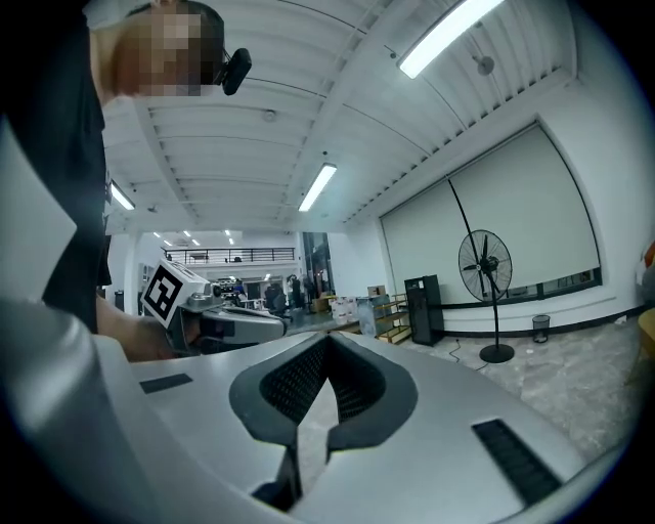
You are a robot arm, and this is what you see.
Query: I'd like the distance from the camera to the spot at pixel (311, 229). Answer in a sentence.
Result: The z-distance from the camera to the spot at pixel (311, 229) is 13.4ft.
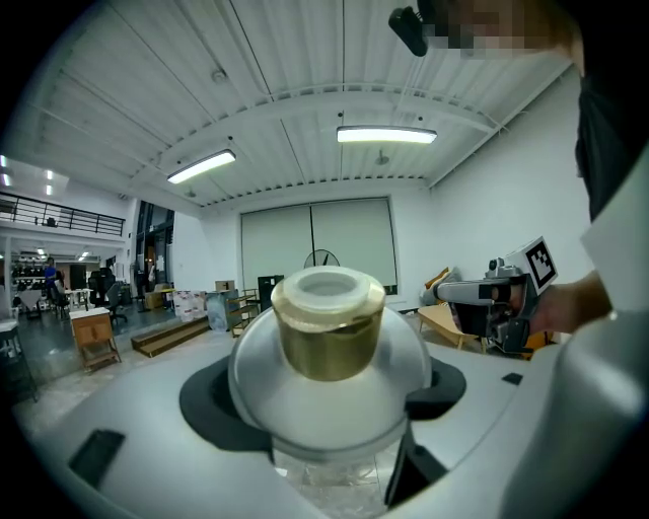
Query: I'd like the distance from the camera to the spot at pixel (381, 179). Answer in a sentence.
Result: The z-distance from the camera to the spot at pixel (381, 179) is 10.0ft.
